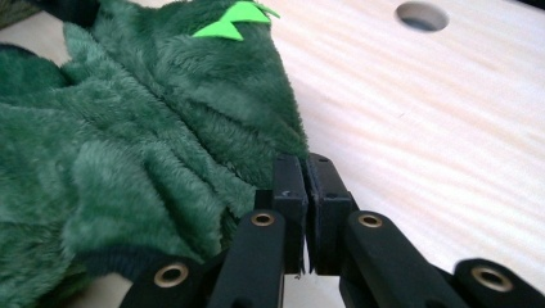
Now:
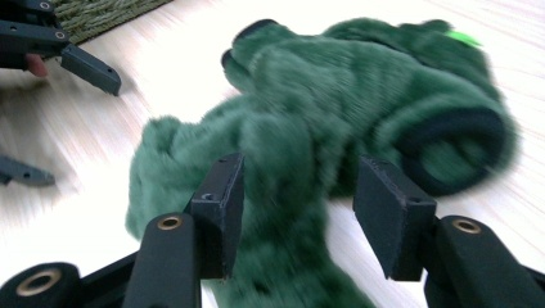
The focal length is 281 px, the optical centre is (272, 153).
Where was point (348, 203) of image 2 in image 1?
hidden
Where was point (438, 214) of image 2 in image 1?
hidden
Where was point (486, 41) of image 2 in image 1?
[315, 73]
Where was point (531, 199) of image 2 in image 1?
hidden
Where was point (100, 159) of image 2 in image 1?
out of view
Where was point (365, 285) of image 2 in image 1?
out of view
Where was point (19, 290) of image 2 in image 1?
on the gripper
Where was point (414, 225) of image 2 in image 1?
on the gripper
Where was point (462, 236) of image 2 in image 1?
on the gripper
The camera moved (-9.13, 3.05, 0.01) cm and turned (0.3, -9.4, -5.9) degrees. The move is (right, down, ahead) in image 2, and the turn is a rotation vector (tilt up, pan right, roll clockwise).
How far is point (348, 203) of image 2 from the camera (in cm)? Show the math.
Same point in image 1: hidden, so can't triangulate
Depth by eye ≈ 16.1 cm
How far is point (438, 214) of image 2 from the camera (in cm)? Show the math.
Same point in image 1: hidden, so can't triangulate
Depth by eye ≈ 15.3 cm
